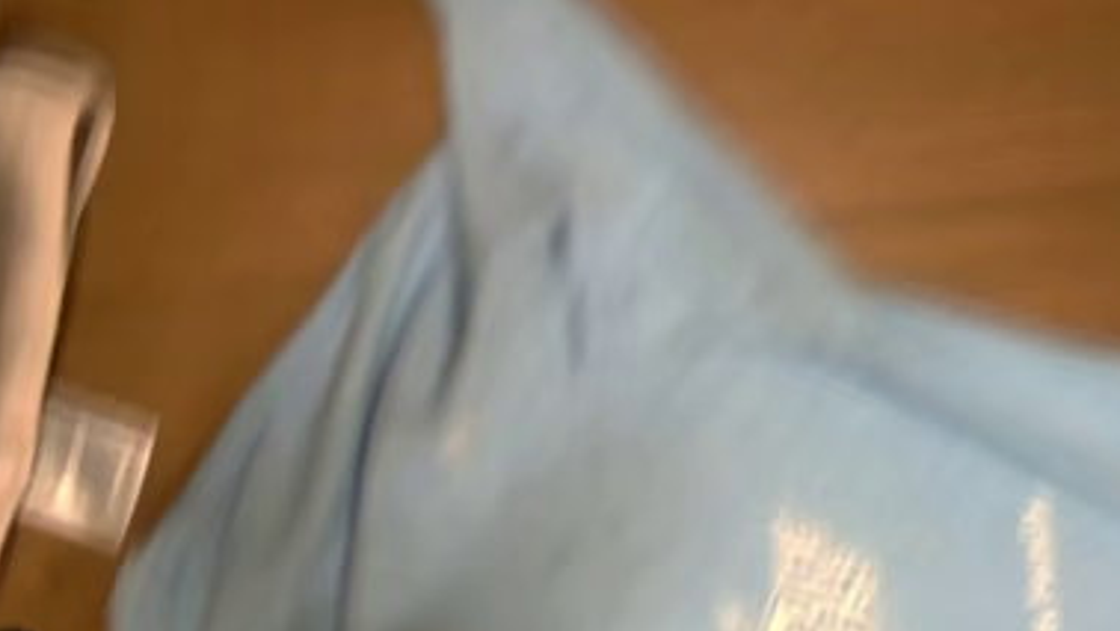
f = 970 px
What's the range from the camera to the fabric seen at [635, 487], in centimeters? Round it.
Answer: 32 cm.
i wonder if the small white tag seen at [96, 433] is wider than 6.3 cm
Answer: No.
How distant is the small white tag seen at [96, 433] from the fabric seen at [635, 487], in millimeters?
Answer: 180 mm.
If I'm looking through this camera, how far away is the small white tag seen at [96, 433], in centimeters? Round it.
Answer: 32 cm.
